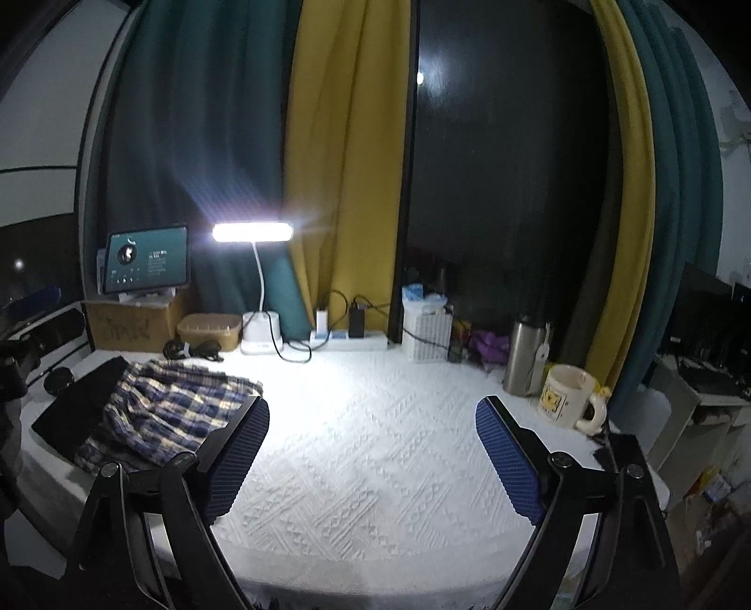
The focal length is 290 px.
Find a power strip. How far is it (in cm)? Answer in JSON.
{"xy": [374, 341], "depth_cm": 69.9}
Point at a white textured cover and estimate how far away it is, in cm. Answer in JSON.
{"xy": [371, 499], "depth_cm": 30.3}
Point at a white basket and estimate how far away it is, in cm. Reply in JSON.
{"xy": [431, 327], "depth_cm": 62.1}
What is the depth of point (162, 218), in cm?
60.2
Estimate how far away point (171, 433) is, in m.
0.309
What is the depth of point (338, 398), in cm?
50.3
